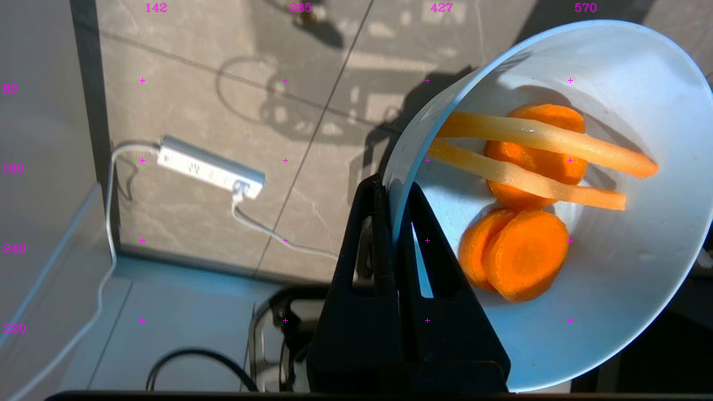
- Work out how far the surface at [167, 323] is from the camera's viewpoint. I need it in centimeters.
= 97.2
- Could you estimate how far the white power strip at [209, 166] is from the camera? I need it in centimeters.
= 77.9
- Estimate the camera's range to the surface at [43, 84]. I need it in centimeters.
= 44.1
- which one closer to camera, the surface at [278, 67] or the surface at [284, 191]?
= surface at [278, 67]
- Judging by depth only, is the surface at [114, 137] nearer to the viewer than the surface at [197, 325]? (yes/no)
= Yes.
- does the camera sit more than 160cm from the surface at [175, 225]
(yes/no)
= No.
